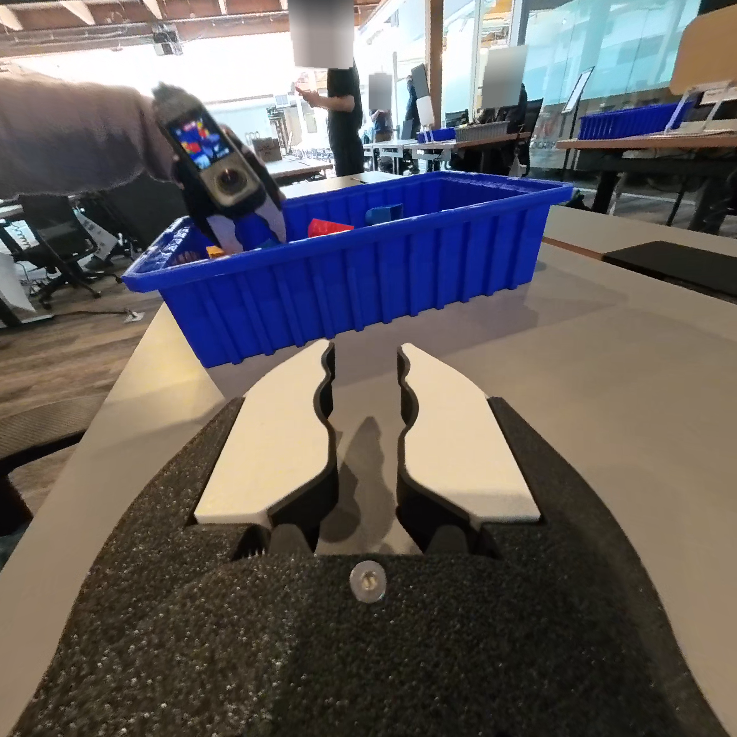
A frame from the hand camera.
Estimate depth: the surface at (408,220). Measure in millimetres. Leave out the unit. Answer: 272
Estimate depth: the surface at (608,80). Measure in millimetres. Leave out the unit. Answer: 3448
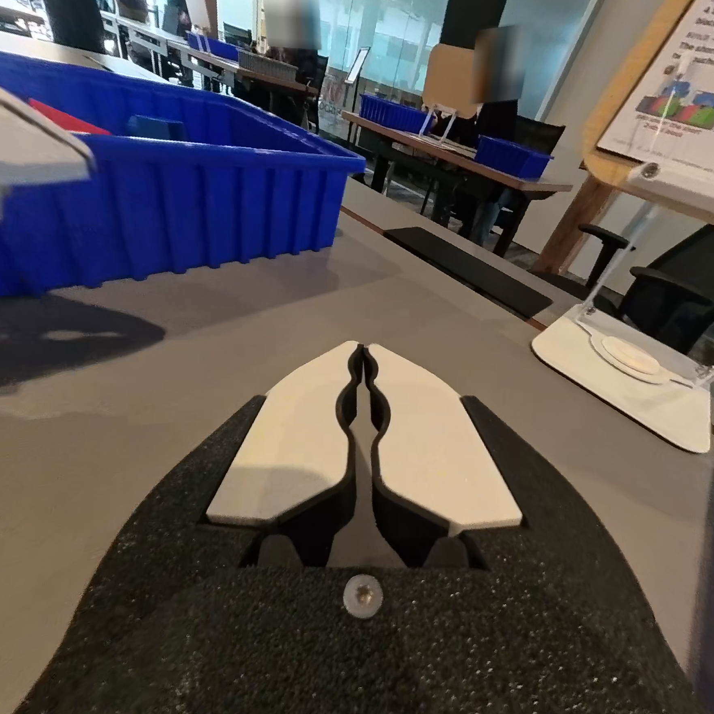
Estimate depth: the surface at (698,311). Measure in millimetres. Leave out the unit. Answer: 1035
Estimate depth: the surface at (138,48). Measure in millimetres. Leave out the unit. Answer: 3792
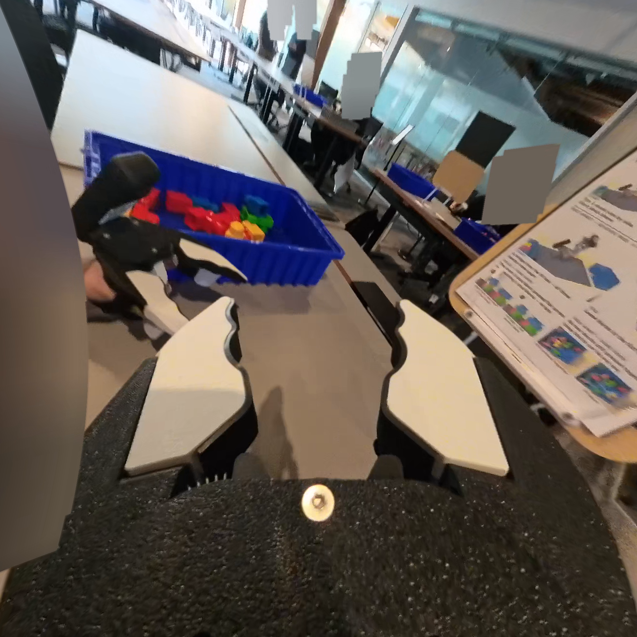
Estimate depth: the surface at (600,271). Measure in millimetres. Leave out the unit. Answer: 381
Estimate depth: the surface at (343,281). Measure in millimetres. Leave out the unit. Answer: 693
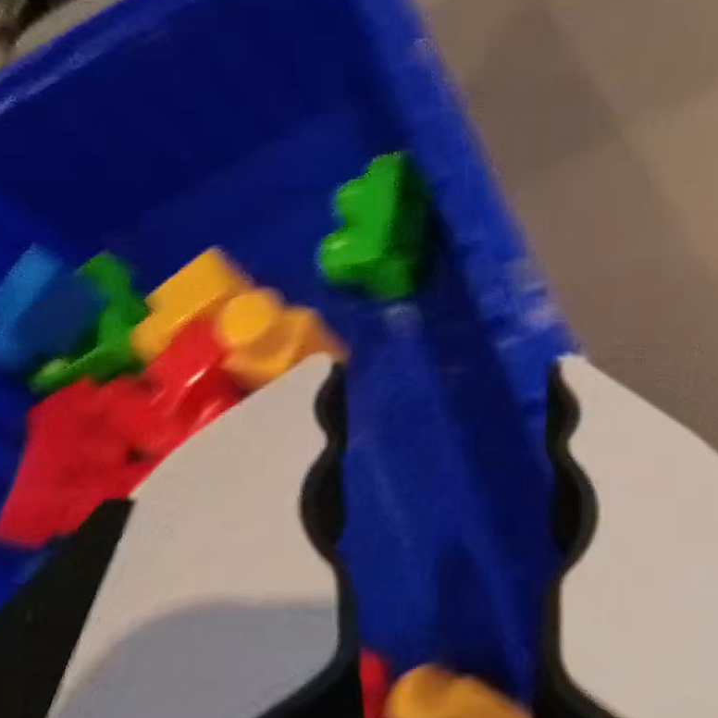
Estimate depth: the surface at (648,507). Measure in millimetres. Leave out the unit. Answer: 88
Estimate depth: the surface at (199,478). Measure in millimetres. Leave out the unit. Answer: 99
